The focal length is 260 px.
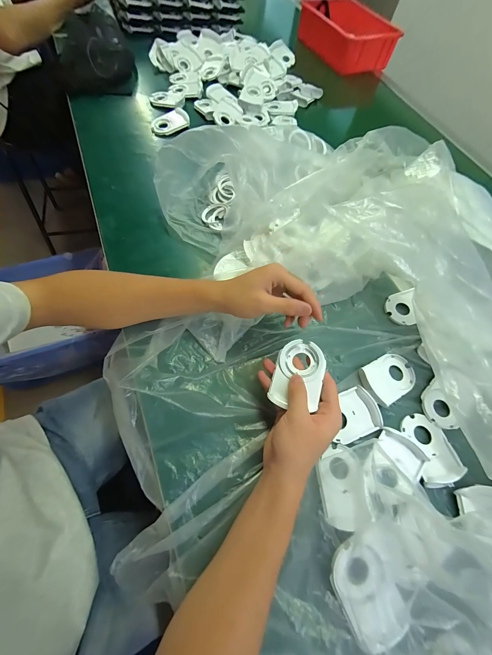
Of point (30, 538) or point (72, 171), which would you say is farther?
point (72, 171)

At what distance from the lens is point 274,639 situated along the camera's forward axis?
24.3 centimetres

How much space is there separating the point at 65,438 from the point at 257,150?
0.586 m

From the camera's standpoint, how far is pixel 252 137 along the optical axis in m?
0.430

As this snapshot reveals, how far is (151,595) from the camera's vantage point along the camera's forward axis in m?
0.261

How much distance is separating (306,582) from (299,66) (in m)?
1.433

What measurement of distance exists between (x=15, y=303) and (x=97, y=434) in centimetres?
28.3

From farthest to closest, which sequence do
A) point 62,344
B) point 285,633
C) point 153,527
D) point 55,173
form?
point 55,173 > point 62,344 > point 153,527 > point 285,633

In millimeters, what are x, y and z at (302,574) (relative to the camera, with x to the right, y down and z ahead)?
(57, 248, 262)

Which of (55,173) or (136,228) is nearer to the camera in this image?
(136,228)

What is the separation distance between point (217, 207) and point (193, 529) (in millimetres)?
477

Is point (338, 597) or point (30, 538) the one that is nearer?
point (338, 597)

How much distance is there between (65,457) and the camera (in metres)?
0.422

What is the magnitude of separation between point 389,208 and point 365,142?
9.68 inches

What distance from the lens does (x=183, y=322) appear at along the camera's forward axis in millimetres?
375

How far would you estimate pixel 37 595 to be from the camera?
0.961 ft

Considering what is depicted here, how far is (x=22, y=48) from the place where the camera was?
703 mm

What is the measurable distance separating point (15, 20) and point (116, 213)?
73.2cm

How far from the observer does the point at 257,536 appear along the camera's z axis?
23.7 cm

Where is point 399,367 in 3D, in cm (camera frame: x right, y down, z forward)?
(22.6, 5.9, 38.4)

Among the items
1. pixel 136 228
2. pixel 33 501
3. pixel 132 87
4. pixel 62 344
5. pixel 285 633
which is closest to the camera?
pixel 285 633

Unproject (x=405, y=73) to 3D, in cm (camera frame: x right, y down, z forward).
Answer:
(80.2, -128.3, 131.9)

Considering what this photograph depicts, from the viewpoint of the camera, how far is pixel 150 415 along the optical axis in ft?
0.972
